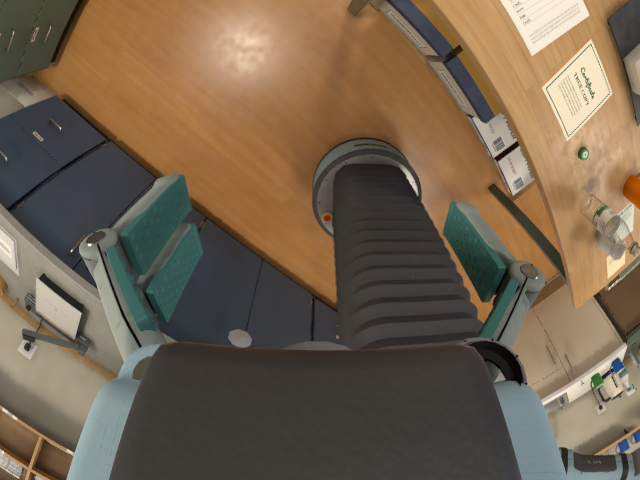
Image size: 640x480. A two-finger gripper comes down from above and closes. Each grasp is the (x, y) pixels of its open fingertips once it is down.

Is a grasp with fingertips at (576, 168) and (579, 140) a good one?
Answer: No

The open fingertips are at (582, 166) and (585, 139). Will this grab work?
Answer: Yes

